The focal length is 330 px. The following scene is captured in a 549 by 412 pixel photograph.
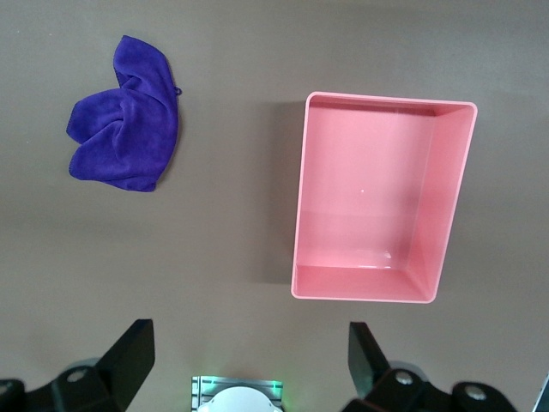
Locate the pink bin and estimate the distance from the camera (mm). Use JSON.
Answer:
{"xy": [364, 197], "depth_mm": 594}

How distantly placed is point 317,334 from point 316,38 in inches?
21.74

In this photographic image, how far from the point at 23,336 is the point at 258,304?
487 millimetres

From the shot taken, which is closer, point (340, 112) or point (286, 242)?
point (340, 112)

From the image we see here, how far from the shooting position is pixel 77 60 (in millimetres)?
525

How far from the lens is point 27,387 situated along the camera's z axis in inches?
28.01

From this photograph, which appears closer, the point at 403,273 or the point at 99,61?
the point at 99,61

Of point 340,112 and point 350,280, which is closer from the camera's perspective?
point 340,112

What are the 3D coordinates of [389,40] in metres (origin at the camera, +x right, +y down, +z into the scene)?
(0.179, -0.264, 0.521)

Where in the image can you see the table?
(300, 215)

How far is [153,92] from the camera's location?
52.1 cm

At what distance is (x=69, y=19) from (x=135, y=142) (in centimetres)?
20.7

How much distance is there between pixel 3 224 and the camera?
60.1cm

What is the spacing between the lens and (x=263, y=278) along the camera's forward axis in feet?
2.11

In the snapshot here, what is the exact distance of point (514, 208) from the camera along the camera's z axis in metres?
0.61

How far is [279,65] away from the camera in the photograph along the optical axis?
53.0cm

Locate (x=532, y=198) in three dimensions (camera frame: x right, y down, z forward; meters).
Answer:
(0.468, -0.016, 0.601)

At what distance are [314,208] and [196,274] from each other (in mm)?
260

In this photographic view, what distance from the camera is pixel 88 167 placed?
0.55 m
